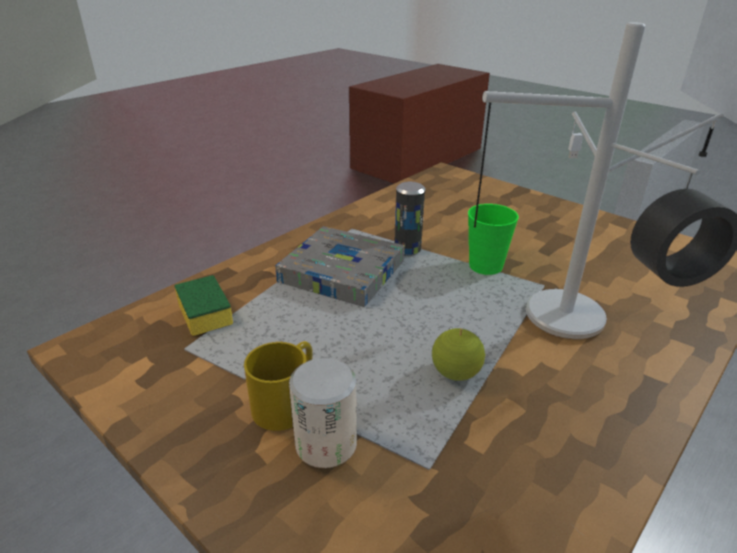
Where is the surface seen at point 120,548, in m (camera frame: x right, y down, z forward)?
(-0.577, 0.633, 1.270)

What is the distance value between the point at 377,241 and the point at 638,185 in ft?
4.984

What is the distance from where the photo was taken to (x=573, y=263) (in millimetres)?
830

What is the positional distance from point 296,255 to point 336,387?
42.9 cm

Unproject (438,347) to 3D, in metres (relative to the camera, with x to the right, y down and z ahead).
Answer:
(0.095, 0.097, 0.739)

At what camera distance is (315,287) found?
0.936 m

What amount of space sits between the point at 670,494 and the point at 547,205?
820 mm

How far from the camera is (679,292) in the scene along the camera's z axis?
3.135ft

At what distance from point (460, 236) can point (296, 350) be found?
21.36 inches

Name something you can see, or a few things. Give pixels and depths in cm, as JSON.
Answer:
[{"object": "cup", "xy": [490, 237], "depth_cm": 94.4}, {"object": "can", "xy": [324, 412], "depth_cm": 58.5}, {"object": "box", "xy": [341, 265], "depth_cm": 95.3}]

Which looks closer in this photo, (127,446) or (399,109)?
(127,446)

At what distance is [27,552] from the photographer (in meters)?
1.262

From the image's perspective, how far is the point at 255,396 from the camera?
0.663 m

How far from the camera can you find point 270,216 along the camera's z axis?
9.005 ft

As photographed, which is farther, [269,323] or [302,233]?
[302,233]

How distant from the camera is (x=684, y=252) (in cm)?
63.7

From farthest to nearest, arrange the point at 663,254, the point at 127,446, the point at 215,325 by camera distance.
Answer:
1. the point at 215,325
2. the point at 127,446
3. the point at 663,254

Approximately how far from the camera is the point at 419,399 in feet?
2.400
